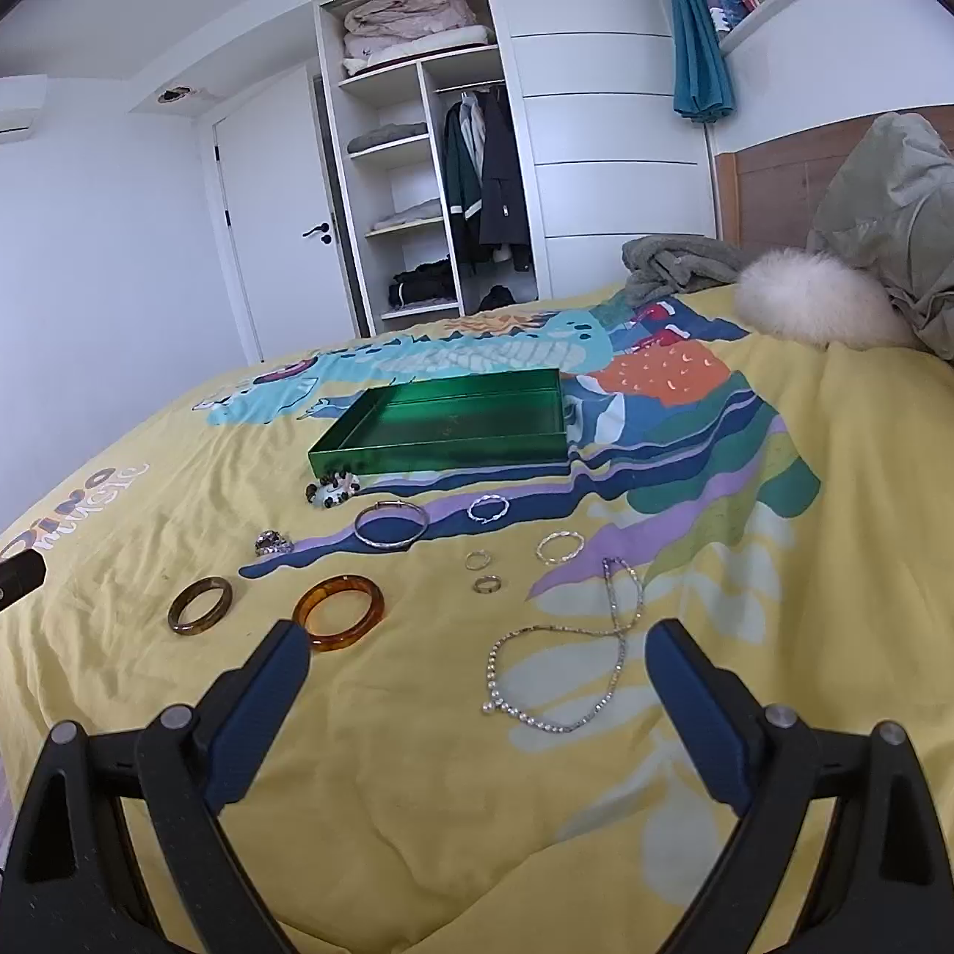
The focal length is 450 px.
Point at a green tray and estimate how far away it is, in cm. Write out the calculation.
Location: (478, 419)
Endpoints: (329, 430), (563, 414)
Span in the image = sqrt((563 - 329)^2 + (430 - 414)^2) = 235 px
True span: about 31.2 cm
Distance = focal length * true span / span in the image = 450 * 31.2 / 235 = 59.7 cm
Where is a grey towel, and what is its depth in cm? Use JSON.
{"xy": [396, 130], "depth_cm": 137.6}
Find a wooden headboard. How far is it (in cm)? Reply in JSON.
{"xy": [771, 187], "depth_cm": 79.2}
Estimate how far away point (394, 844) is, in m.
0.18
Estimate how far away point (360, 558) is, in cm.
38.5
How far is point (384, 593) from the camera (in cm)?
34.5
